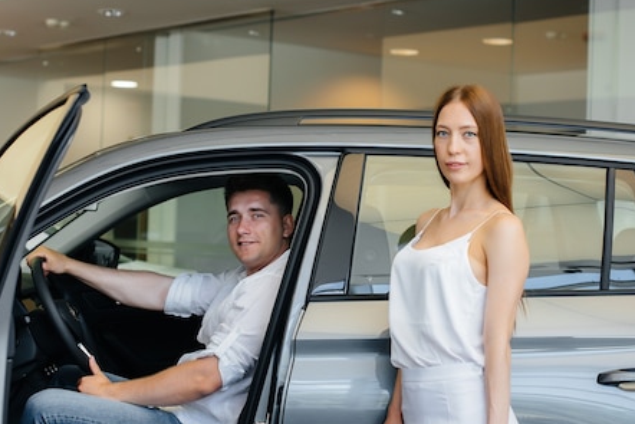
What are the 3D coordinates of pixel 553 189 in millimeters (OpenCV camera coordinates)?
(557, -54, 2657)

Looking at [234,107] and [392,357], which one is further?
[234,107]

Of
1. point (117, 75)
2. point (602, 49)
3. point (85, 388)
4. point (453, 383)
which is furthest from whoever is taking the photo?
point (117, 75)

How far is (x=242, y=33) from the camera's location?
10.3 meters

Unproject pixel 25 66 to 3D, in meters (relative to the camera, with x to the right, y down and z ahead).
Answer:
(-3.54, -1.76, 13.48)

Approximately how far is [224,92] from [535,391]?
816 cm

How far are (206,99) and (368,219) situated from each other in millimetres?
8169

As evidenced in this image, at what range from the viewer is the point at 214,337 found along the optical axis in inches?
107

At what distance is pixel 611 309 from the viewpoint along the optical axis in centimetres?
255

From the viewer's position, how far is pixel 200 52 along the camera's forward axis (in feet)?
35.2

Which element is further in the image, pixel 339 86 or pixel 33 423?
pixel 339 86

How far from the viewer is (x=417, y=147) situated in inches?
104

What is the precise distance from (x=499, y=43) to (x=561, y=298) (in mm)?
5807

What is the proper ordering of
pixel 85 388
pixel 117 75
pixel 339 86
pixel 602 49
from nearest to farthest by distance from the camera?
pixel 85 388 → pixel 602 49 → pixel 339 86 → pixel 117 75

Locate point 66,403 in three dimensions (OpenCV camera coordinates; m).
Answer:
(-0.61, 0.46, 2.68)

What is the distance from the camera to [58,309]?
10.0 feet

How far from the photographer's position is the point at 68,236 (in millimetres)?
3209

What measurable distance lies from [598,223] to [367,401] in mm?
696

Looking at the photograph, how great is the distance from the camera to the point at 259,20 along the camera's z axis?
1012 cm

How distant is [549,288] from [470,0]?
601cm

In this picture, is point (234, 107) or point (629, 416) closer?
point (629, 416)

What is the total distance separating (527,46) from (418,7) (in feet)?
3.48

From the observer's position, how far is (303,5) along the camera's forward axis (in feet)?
31.1
